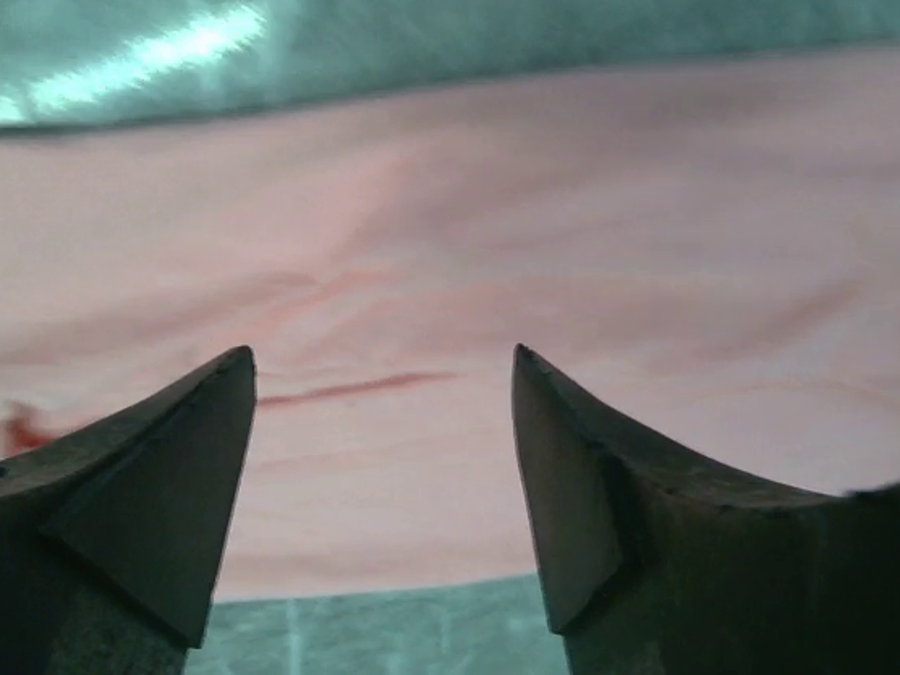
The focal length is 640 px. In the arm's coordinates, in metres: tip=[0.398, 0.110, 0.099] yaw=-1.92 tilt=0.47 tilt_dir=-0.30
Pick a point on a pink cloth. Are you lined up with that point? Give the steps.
Pink cloth: at (687, 233)
Spot straight below the gripper: (397, 243)
Error right in the picture ≈ 0.103 m
Error up in the picture ≈ 0.003 m
Picture right, in the arm's axes = (cos(yaw), sin(yaw)) = (cos(-1.92), sin(-1.92)) = (-0.342, -0.940)
Picture up, in the arm's axes = (-sin(yaw), cos(yaw)) = (0.940, -0.342)
Move = error right × picture right + error up × picture up = 0.103 × (-0.342, -0.940) + 0.003 × (0.940, -0.342) = (-0.032, -0.098) m
New position = tip + move = (0.398, 0.110) + (-0.032, -0.098) = (0.366, 0.012) m
Distance to move = √((-0.032)² + (-0.098)²) = 0.103 m
Lined up (within 0.02 m)? 0.103 ≥ 0.02, so no
